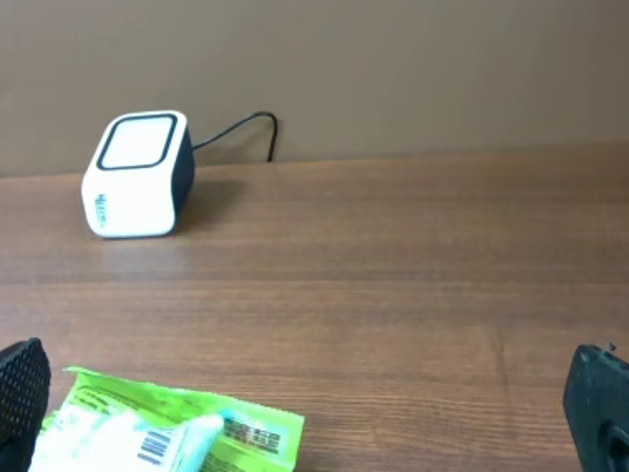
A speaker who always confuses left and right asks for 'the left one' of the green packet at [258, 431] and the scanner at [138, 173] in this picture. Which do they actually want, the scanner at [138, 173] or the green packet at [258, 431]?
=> The green packet
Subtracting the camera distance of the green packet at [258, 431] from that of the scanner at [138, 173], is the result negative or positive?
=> Positive
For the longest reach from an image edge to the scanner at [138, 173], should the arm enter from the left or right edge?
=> Right
